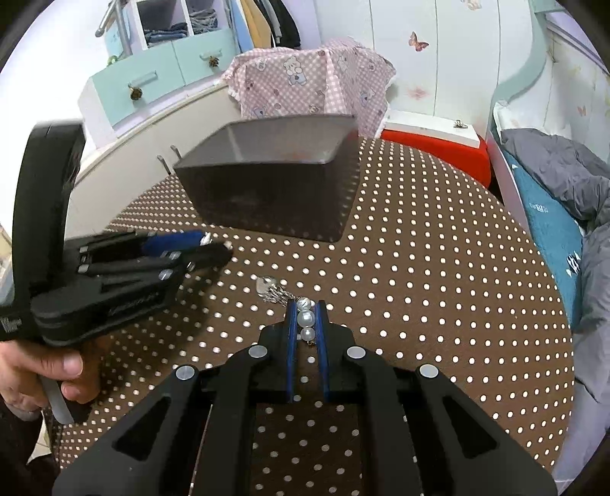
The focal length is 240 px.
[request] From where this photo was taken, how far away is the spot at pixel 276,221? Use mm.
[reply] about 176 mm
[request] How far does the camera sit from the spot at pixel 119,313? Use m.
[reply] about 0.081 m
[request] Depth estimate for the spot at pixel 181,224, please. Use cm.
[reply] about 22.7 cm
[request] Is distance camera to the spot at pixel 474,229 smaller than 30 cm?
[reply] yes
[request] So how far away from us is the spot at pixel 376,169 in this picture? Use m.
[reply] about 0.231 m
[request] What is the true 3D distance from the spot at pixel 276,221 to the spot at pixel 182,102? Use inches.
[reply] about 33.5 in
